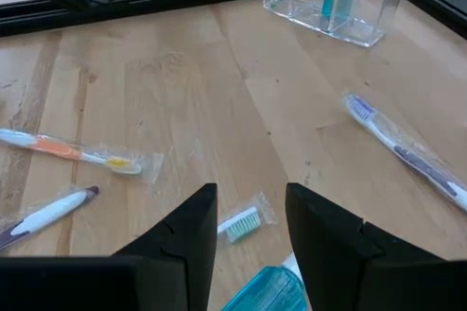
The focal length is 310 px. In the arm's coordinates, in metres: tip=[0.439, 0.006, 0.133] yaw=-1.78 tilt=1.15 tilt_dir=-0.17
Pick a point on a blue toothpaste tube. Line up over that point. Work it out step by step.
Blue toothpaste tube: pixel (263, 287)
Spot straight below the gripper: (255, 301)
Gap right in the image ≈ 0.004 m
Gap up in the image ≈ 0.008 m
Image right, in the arm's axes = (cos(yaw), sin(yaw)) = (cos(-1.78), sin(-1.78)) = (-0.208, -0.978)
Image up, in the arm's axes = (-sin(yaw), cos(yaw)) = (0.978, -0.208)
Move = gap right × image right + gap up × image up = 0.004 × (-0.208, -0.978) + 0.008 × (0.978, -0.208) = (0.007, -0.006) m
Goal = tip + move = (0.439, 0.006) + (0.007, -0.006) = (0.446, 0.000) m
Length of the move = √(0.007² + (-0.006)²) = 0.009 m
Lined up before moving (within 0.02 m)? 0.009 < 0.02, so yes
